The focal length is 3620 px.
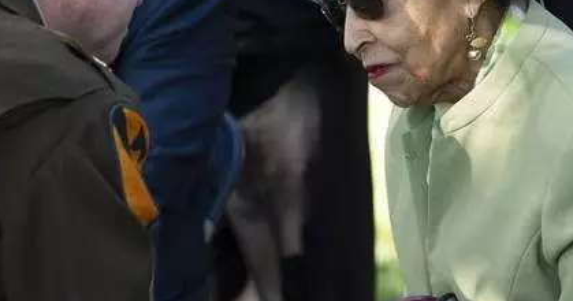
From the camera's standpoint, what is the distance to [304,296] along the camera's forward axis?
10.2 meters

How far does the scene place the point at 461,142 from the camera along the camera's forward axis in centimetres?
675

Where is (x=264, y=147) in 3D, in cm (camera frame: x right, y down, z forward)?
(-6, -1, 1002)

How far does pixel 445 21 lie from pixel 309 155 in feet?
10.8

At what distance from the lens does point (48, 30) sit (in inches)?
208

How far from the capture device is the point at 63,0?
18.2 feet

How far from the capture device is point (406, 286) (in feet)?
24.1

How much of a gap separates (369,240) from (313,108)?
599 millimetres

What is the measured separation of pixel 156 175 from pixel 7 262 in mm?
3853

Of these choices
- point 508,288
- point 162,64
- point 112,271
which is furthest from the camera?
point 162,64

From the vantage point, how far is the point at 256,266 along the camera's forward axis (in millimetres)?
10180

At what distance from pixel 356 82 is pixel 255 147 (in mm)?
393

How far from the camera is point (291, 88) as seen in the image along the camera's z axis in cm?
996

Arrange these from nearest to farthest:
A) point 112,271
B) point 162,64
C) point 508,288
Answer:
point 112,271 → point 508,288 → point 162,64

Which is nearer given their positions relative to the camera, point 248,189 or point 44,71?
point 44,71

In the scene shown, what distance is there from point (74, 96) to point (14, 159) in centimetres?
17

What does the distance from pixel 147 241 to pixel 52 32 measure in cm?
39

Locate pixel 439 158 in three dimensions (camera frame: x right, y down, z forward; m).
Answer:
(0.29, 0.01, 6.84)

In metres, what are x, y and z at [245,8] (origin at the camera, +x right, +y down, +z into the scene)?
(-0.11, -0.38, 9.72)

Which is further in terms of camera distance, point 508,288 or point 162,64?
point 162,64

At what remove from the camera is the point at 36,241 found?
4.89m

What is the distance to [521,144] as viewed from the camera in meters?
6.51
